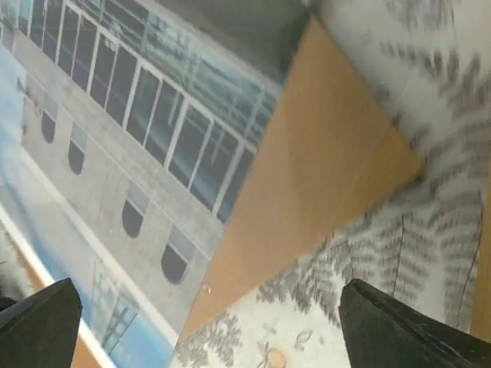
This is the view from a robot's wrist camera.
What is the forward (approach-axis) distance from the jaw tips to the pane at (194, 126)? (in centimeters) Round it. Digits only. 9
